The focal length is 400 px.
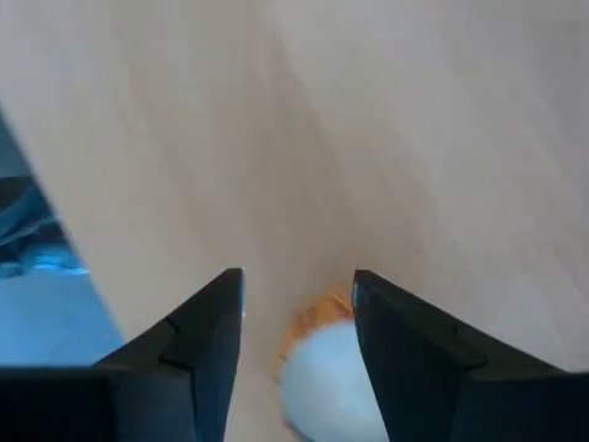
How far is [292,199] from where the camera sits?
0.16 metres

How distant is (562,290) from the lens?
6.23 inches

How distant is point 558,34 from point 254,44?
0.761ft

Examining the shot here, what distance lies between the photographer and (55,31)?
151 mm

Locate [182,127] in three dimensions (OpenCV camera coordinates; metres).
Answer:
(-0.045, -0.037, 0.156)

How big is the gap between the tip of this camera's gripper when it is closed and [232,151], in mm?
71

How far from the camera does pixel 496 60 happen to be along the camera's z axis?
144mm

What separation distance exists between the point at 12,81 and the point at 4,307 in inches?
53.51

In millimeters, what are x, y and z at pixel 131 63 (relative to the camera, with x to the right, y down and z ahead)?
(-64, -62, 152)

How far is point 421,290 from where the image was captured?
16.2cm

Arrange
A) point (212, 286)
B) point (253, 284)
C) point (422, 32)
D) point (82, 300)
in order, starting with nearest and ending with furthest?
point (212, 286), point (422, 32), point (253, 284), point (82, 300)

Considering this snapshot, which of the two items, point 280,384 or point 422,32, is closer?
point 422,32

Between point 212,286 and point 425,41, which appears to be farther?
point 425,41

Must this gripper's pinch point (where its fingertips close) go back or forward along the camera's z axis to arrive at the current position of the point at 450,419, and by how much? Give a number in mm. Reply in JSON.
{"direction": "back", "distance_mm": 46}

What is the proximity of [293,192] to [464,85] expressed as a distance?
0.07 meters

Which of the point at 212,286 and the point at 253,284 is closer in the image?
the point at 212,286

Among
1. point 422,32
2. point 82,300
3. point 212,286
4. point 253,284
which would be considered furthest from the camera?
point 82,300

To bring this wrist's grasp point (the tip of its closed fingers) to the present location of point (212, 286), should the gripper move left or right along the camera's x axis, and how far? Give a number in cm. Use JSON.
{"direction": "left", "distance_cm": 2.1}

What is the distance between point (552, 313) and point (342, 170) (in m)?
0.10

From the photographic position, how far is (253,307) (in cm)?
16.9

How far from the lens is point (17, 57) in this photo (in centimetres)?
15.4

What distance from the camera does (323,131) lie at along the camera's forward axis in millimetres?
152

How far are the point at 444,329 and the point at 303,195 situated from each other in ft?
0.30

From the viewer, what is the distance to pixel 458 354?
0.06 m

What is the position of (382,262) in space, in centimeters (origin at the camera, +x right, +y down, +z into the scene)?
(3.4, 1.6, 16.1)

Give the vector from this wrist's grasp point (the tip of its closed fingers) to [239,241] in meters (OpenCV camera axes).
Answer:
(-0.025, -0.010, 0.054)

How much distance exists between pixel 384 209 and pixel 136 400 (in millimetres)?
131
